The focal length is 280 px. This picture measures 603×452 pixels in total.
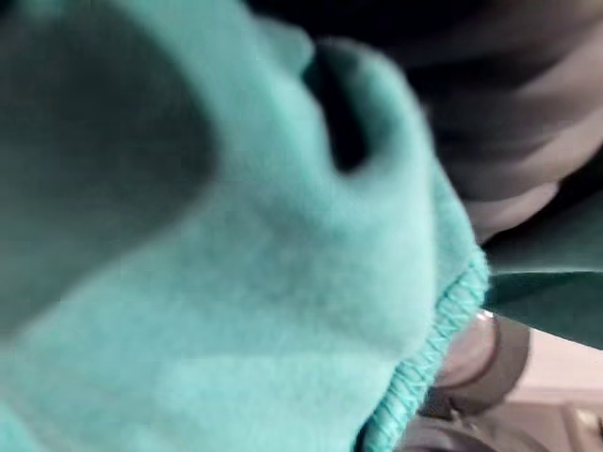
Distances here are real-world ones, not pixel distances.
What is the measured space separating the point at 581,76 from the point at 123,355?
10.2 centimetres

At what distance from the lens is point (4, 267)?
0.054 metres

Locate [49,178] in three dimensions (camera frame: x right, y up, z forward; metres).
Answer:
(-0.050, 0.011, 0.055)

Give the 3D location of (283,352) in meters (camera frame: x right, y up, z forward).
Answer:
(-0.006, -0.025, 0.061)

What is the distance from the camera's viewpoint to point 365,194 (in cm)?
5.5

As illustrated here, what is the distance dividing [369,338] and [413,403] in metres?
0.027

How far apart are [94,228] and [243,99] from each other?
0.040 m

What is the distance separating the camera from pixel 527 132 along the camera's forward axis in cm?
6.0

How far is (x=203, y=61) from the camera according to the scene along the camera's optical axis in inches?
2.05

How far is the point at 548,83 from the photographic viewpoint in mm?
53

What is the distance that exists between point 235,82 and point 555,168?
0.074 meters

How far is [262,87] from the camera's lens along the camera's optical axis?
53 millimetres

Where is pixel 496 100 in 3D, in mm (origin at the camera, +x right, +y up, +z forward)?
(37, 26, 56)

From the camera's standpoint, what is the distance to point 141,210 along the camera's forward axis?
5.8 centimetres

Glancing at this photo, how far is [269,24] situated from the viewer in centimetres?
5.4

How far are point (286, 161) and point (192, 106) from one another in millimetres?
21

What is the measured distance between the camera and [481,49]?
5.1 centimetres
